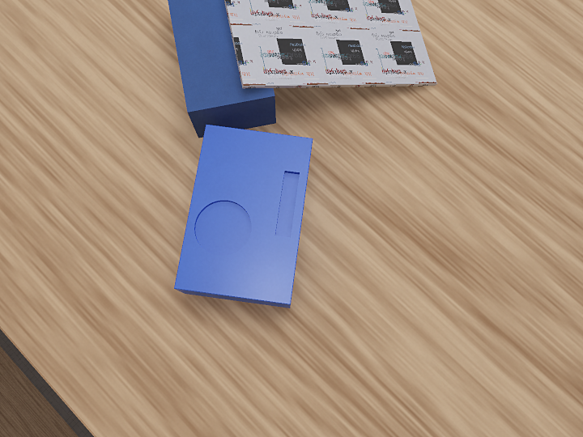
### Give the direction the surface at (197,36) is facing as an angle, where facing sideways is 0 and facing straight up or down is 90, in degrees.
90 deg.

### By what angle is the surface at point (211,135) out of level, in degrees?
0 deg.

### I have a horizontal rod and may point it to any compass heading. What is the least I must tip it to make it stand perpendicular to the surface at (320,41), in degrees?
72 deg.

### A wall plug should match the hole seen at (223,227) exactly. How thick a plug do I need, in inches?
1.7 inches.

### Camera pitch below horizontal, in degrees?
76 deg.

